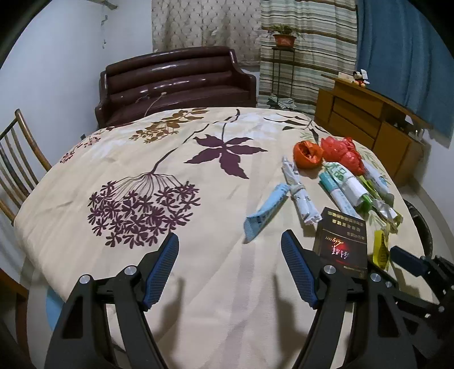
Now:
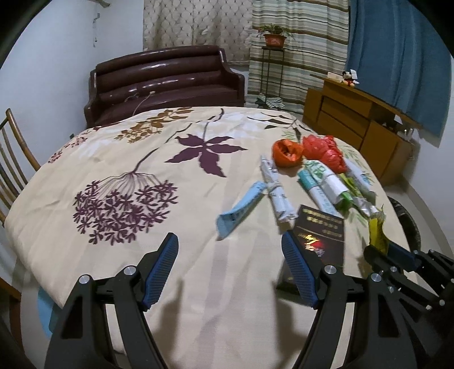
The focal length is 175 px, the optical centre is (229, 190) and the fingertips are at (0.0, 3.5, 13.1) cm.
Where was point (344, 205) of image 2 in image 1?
[364, 207]
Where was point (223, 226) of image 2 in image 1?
[250, 229]
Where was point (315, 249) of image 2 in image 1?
[339, 251]
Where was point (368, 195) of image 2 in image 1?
[386, 197]
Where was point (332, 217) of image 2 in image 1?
[355, 220]
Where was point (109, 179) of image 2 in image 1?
[126, 180]
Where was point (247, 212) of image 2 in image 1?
[272, 214]
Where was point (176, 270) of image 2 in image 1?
[201, 274]
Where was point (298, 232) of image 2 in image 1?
[325, 234]
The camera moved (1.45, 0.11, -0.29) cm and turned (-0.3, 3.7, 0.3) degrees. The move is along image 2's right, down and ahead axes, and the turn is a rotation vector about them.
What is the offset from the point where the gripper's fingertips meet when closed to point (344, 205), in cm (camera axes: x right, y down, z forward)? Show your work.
In image 1: (364, 207)
Lens distortion: too large to triangulate
Estimated depth ≈ 18.7 cm
Right of the camera ≈ 14.7 cm
Down from the camera ≈ 1.9 cm
Offset = (right, down, depth) - fingertips = (14.7, 1.9, 18.7) - (0.0, 3.5, 13.1) = (14.7, -1.6, 5.6) cm
Would closing now pinch that exact spot? no
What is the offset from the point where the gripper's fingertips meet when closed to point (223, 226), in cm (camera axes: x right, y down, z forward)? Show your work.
In image 1: (250, 229)
Lens distortion: small
With the camera's turn undone = (250, 229) rotated by (0.3, -3.7, -0.3) degrees = (239, 228)
Parallax in x = 239 - 223 = 16 px
Pixels from centre = 239 - 229 = 10 px
Depth = (focal length * move right - pixels from centre * move ahead) / parallax = (175 * 1.45 - 10 * (-0.29)) / 16 = (253.75 - (-2.9)) / 16 = 256.65 / 16 = 16.0 cm
Right of the camera = (x - centre x) * depth / focal length = (223 - 229) * 16.0 / 175 = -0.5 cm
Down from the camera = (y - centre y) * depth / focal length = (226 - 190) * 16.0 / 175 = 3.3 cm
Offset = (right, down, depth) - fingertips = (-0.5, 3.3, 16.0) - (0.0, 3.5, 13.1) = (-0.5, -0.2, 2.9) cm
Would closing now pinch that exact spot? no
